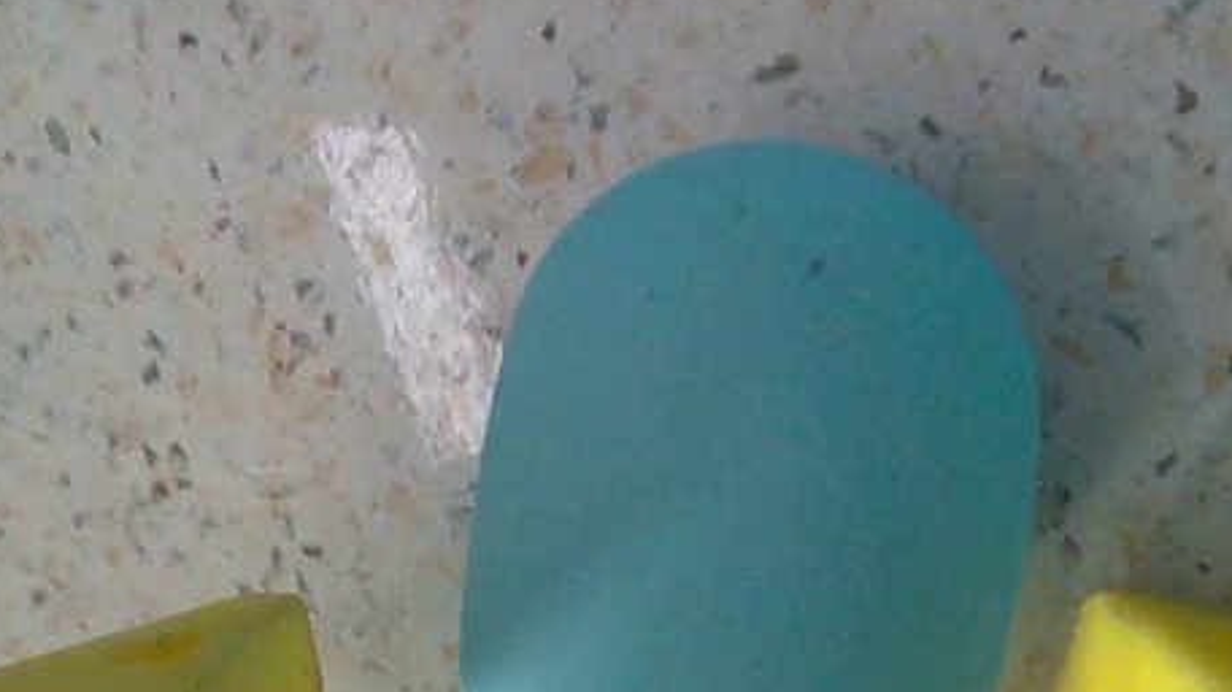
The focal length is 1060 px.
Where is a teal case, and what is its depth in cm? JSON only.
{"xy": [757, 487], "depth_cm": 7.7}
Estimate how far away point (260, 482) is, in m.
0.11
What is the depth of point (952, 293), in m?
0.07
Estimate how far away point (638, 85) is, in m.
0.10
